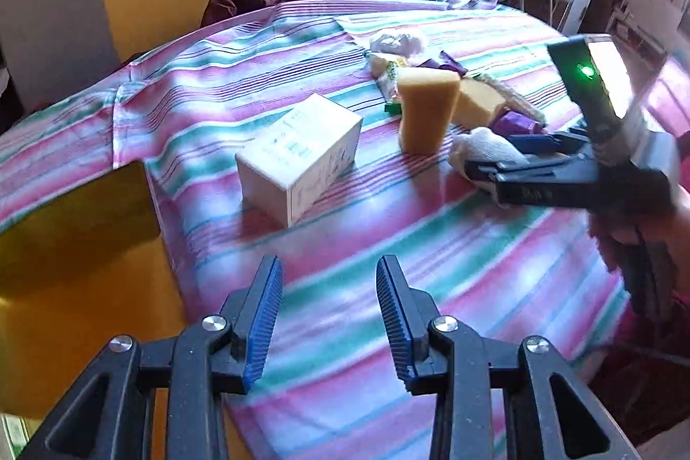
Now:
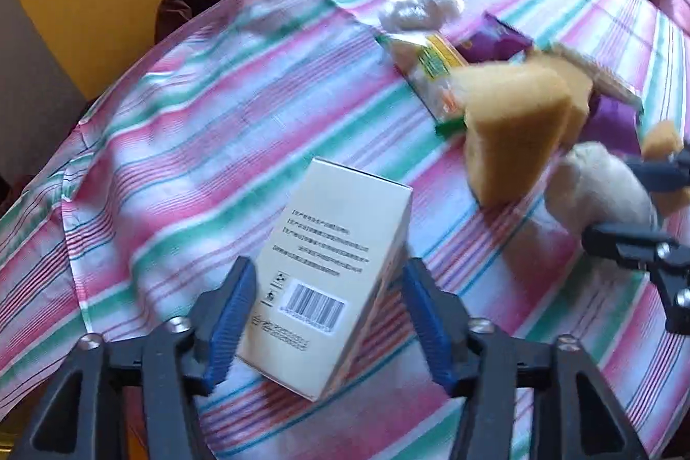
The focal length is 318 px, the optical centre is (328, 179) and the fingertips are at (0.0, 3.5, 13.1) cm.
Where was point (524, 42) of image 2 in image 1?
[460, 70]
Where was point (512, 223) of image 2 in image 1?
[423, 165]
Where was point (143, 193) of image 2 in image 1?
[191, 103]
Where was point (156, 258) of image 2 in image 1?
[191, 137]
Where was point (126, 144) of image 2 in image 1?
[183, 75]
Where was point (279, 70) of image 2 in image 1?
[296, 60]
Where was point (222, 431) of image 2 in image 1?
[201, 245]
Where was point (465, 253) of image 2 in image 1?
[387, 172]
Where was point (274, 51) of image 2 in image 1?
[295, 48]
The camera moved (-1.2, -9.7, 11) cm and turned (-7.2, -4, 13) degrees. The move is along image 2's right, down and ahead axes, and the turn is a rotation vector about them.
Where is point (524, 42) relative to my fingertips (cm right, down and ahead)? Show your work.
In image 1: (460, 70)
Lens distortion: too large to triangulate
Estimated depth ≈ 20.1 cm
Right of the camera ≈ 15.6 cm
Down from the camera ≈ -10.9 cm
Offset = (right, down, depth) − fingertips = (15.6, -10.9, 20.1) − (0.0, 3.5, 13.1) = (15.6, -14.4, 7.0) cm
Between the fingers? no
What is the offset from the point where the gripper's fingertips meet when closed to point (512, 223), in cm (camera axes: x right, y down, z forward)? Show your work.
In image 1: (423, 165)
Lens distortion: noticeable, but triangulation still works here
Corrected for the turn = (423, 165) rotated by (7.2, 4, -13) degrees = (439, 99)
Shift in y = 99 − 223 = -124 px
Pixels from centre = 99 − 179 = -80 px
Depth = (focal length × move down − pixels from centre × move ahead) / shift = (318 × (-9.7) − (-80) × 11) / (-124) = (-3084.6 − (-880)) / (-124) = -2204.6 / (-124) = 17.8 cm
Right of the camera ≈ 11.8 cm
Down from the camera ≈ 2.8 cm
Offset = (right, down, depth) − fingertips = (11.8, 2.8, 17.8) − (0.0, 3.5, 13.1) = (11.8, -0.7, 4.7) cm
Between the fingers? no
